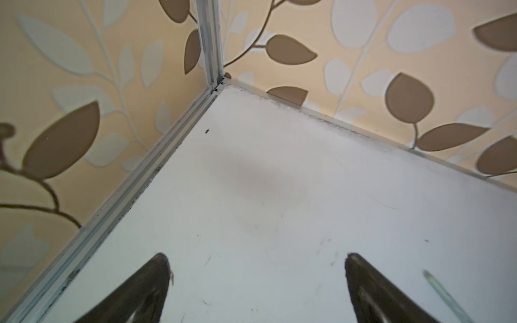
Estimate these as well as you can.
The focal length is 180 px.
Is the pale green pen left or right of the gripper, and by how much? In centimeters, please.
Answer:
28.1 cm to the right.
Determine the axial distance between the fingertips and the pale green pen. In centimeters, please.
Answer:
Approx. 7.2 cm.
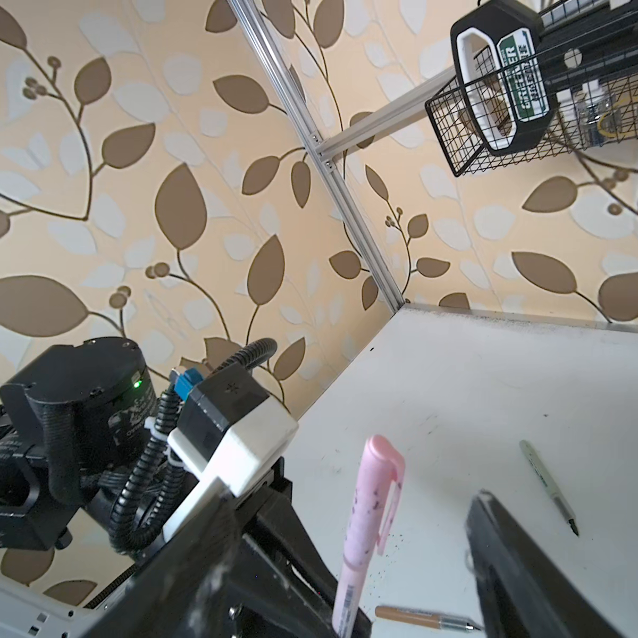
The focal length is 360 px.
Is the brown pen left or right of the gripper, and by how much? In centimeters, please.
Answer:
7.4 cm to the right.
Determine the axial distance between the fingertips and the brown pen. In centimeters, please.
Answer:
Approx. 15.3 cm.
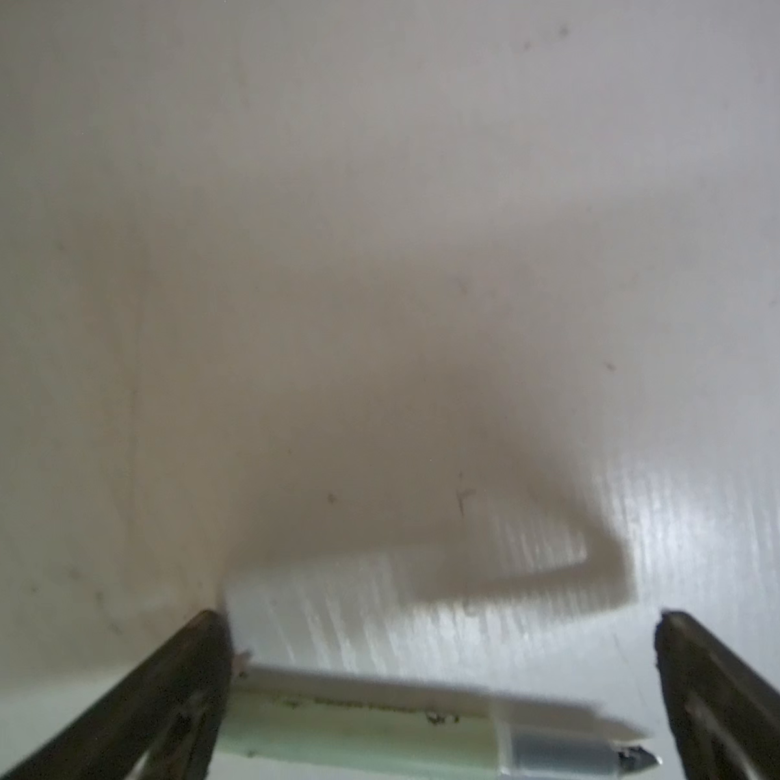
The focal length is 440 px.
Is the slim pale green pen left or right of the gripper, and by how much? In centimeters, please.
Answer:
0.8 cm to the left.
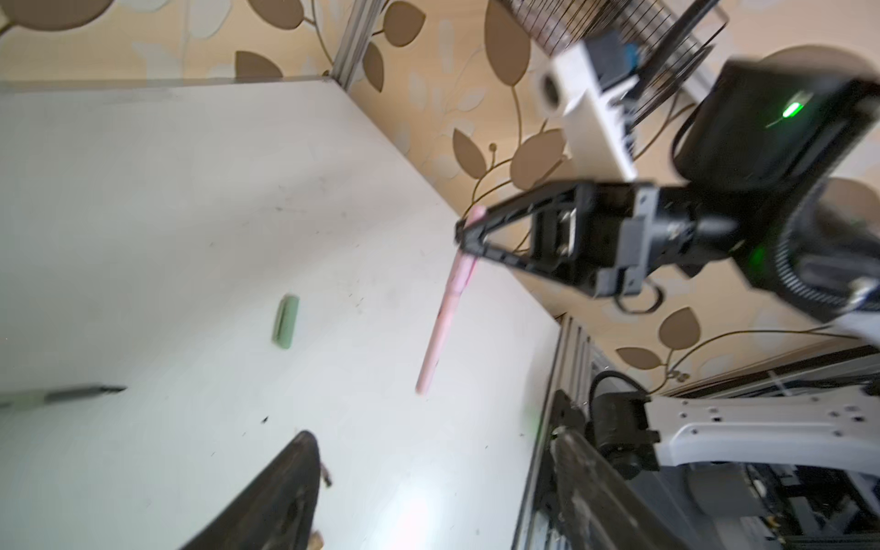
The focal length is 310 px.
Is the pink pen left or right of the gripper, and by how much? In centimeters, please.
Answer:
1.9 cm to the right.
